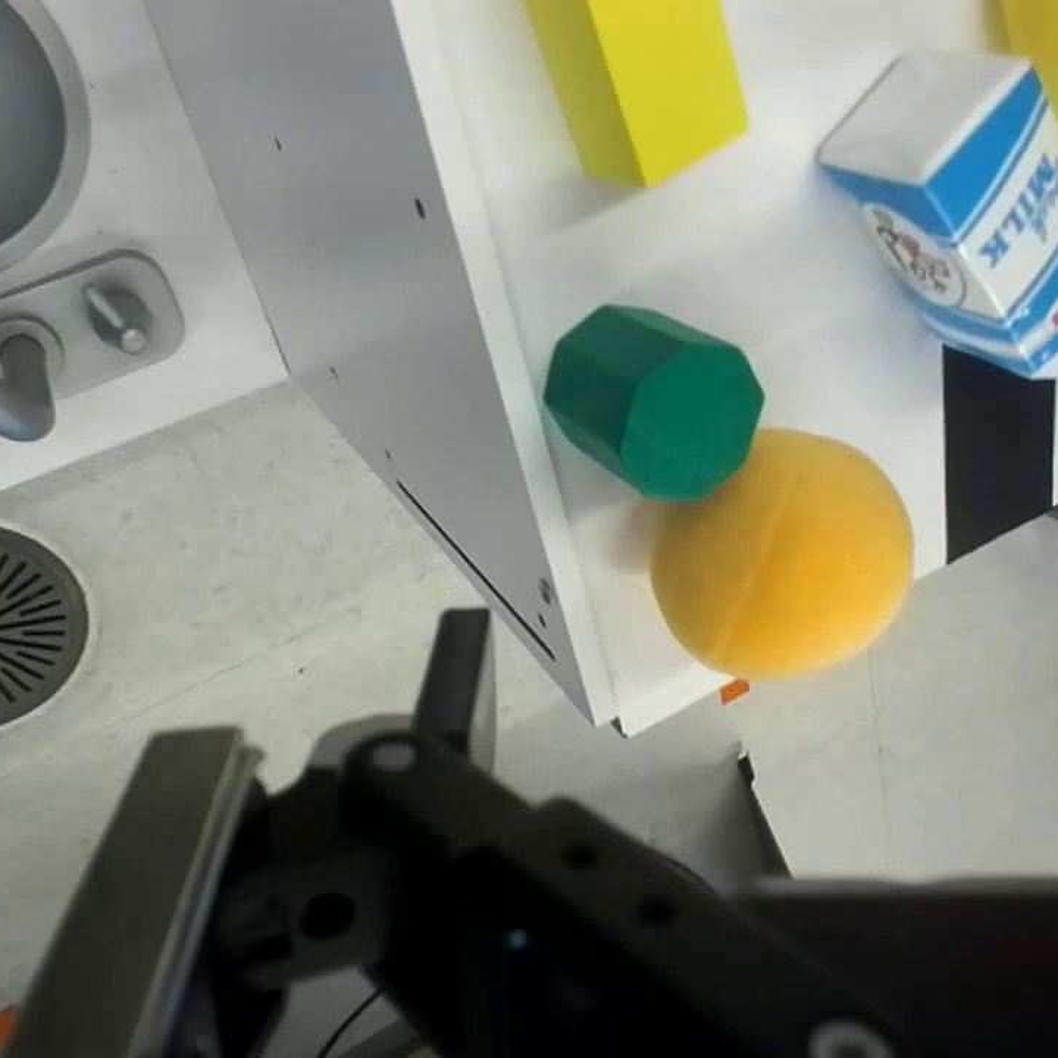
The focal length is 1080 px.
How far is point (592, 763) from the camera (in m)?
1.531
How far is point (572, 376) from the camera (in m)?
0.259
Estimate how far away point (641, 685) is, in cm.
32.3
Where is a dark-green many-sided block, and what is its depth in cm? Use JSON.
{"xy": [651, 387], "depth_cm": 23.7}
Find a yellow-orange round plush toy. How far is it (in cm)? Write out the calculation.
Position in the image: (782, 553)
Opposite edges: (689, 650), (883, 475)
Apparent span = sqrt((883 - 689)^2 + (650 - 475)^2) = 261 px
True span: about 6.7 cm
Depth = focal length * true span / apparent span = 1080 * 6.7 / 261 = 27.7 cm
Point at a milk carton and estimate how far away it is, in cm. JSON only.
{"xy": [945, 152], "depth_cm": 24.9}
